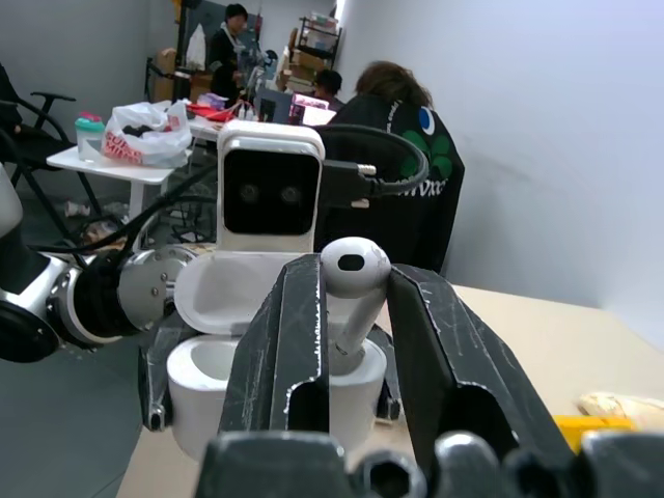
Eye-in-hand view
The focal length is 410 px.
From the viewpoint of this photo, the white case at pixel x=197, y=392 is 0.100 meters away.
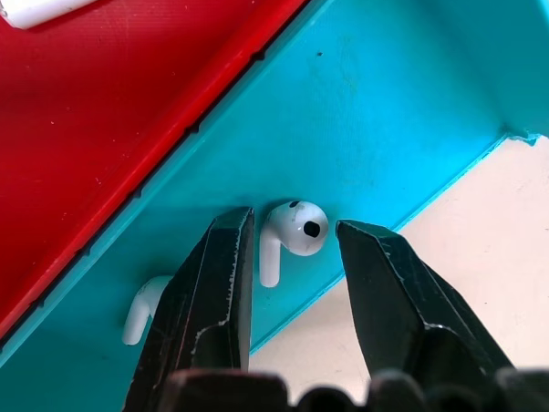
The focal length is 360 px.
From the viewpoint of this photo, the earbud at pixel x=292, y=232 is 0.095 meters away.
